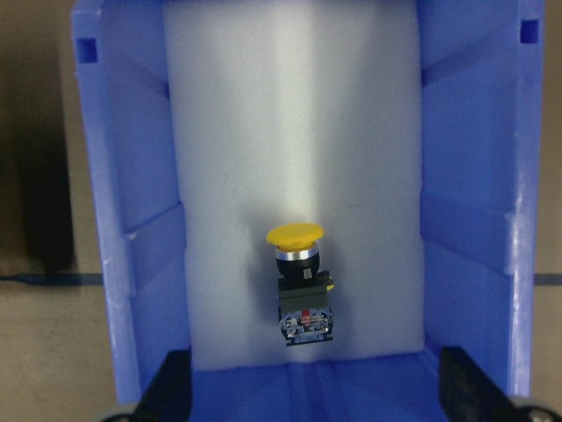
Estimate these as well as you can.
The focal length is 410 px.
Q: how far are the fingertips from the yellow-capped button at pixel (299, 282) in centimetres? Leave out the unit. 10.8
